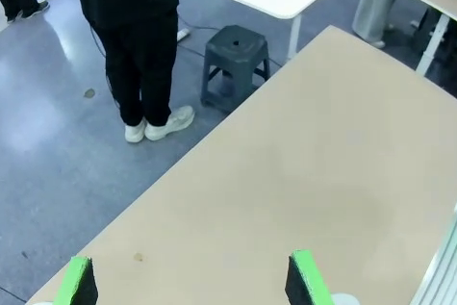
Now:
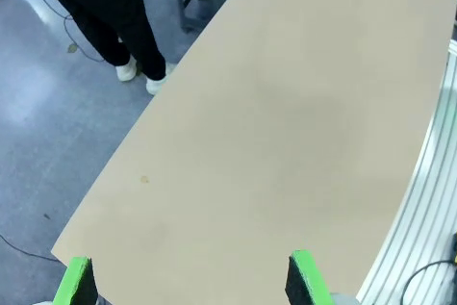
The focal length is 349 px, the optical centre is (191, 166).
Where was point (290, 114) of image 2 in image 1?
[301, 220]
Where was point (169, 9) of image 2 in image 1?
[193, 78]
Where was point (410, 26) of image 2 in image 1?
[434, 147]
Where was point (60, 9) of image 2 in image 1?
[86, 50]
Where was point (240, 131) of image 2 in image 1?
[247, 229]
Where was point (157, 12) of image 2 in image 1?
[180, 78]
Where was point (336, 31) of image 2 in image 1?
[361, 142]
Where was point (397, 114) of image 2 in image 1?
[407, 236]
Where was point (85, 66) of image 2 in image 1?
[97, 115]
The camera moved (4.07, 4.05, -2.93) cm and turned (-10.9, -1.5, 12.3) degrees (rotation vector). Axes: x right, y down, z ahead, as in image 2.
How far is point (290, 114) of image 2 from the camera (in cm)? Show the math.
Match in image 1: (301, 220)
Lens distortion: too large to triangulate
Depth ≈ 73.2 cm
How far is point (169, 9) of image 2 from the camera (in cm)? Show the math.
Match in image 1: (193, 78)
Lens distortion: too large to triangulate
Depth ≈ 208.0 cm
